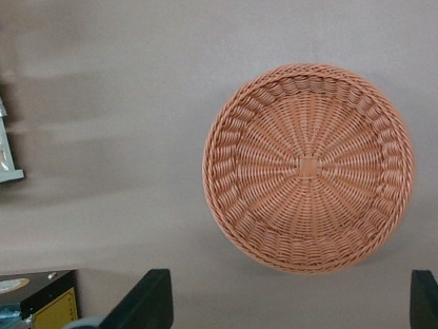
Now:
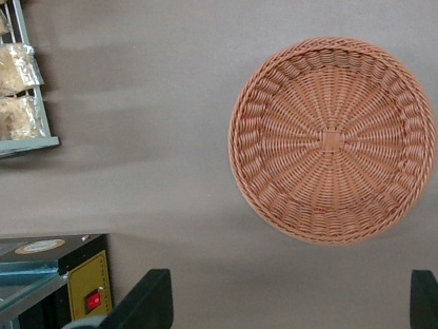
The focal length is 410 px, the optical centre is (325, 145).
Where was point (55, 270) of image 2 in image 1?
[17, 314]
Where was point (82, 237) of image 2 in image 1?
[49, 275]
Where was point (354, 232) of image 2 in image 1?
[334, 260]
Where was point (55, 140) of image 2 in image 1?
[19, 173]
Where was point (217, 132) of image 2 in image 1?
[191, 161]
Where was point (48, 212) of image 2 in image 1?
[12, 249]
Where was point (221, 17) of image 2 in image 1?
[194, 44]
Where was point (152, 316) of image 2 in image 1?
on the gripper
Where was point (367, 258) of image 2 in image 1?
[348, 286]
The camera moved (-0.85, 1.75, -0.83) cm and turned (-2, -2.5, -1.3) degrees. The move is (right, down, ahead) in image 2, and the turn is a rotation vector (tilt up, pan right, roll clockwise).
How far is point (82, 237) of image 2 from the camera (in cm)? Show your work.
In image 1: (49, 275)
Lens distortion: small
With the camera's turn undone = (49, 275) rotated by (2, 2.5, 1.3) degrees = (74, 250)
Shift in y = 250 − 237 = 13 px
Pixels from centre = 250 − 145 = 105 px
Depth = (focal length × move down − pixels from centre × move ahead) ÷ shift = (410 × 1.75 − 105 × (-0.83)) ÷ 13 = (717.5 − (-87.15)) ÷ 13 = 804.65 ÷ 13 = 61.9 cm
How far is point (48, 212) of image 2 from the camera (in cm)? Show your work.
In image 1: (12, 249)
Lens distortion: small
With the camera's turn undone = (12, 249) rotated by (2, 2.5, 1.3) degrees = (40, 224)
Shift in y = 224 − 212 = 12 px
Pixels from centre = 224 − 145 = 79 px
Depth = (focal length × move down − pixels from centre × move ahead) ÷ shift = (410 × 1.75 − 79 × (-0.83)) ÷ 12 = (717.5 − (-65.57)) ÷ 12 = 783.07 ÷ 12 = 65.3 cm
